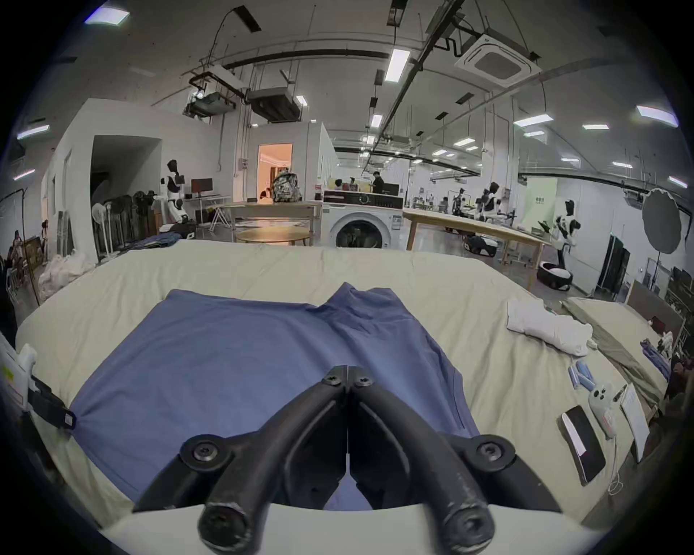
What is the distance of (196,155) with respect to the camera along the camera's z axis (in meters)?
3.944

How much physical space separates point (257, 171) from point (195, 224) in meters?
3.427

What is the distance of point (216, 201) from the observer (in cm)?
481.7

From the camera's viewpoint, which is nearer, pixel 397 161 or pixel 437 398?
pixel 437 398

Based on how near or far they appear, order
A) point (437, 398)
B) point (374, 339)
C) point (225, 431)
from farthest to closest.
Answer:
1. point (374, 339)
2. point (437, 398)
3. point (225, 431)

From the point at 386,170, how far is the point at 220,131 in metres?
5.905

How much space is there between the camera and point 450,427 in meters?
0.202

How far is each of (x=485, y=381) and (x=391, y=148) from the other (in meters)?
8.474

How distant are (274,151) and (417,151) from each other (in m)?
5.306

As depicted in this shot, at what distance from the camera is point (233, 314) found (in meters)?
0.411

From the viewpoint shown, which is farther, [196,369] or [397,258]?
[397,258]

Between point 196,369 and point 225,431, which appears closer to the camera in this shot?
point 225,431

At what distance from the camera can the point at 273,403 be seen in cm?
24.4

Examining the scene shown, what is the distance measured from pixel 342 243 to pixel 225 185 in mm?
5512

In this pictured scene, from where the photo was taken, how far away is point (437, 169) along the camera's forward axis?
6.545m

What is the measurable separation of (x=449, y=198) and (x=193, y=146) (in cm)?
831.3

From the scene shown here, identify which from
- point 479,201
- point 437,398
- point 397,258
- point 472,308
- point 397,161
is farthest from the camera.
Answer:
point 397,161

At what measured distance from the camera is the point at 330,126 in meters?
6.632

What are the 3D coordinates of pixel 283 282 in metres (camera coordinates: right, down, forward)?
(-0.183, 0.014, 0.580)

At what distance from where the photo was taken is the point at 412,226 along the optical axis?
1511 mm

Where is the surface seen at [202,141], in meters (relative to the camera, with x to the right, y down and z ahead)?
(-4.032, -3.816, 3.964)

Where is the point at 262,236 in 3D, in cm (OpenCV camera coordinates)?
(-75.3, -36.6, 171.1)

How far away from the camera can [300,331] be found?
1.286 feet
